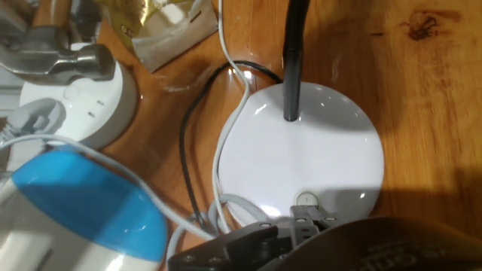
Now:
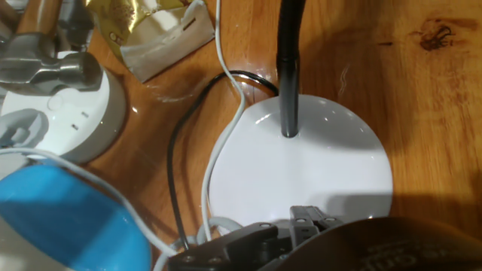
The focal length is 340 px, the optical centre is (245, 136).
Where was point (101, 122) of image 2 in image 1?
[116, 109]
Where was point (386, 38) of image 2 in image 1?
[377, 28]
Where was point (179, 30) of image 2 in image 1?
[186, 23]
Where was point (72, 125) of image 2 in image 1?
[89, 113]
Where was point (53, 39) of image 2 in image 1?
[67, 32]
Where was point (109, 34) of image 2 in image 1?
[120, 26]
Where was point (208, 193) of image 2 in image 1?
[217, 173]
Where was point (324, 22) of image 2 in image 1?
[320, 14]
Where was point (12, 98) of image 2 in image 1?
[29, 89]
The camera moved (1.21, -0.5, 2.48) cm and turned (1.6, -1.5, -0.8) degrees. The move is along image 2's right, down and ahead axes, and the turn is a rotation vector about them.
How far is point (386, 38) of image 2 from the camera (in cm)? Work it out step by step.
Match in image 1: (377, 28)
Lens distortion: small
Corrected for the turn = (377, 28) rotated by (-1.6, 1.5, 0.8) degrees = (388, 39)
Shift in x = 388 - 386 = 2 px, too small to triangulate
Depth by eye: about 32.0 cm
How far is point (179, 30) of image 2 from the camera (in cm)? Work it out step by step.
Match in image 1: (186, 23)
Lens distortion: small
Corrected for the turn = (186, 23) rotated by (-1.6, 1.5, 0.8) degrees = (197, 33)
Shift in x = 197 - 179 = 18 px
Pixels from centre = 197 - 245 = -48 px
Depth = (focal length * move right - pixels from centre * move ahead) / shift = (340 * 1.21 - (-48) * 2.48) / 18 = (411.4 - (-119.04)) / 18 = 530.44 / 18 = 29.5 cm
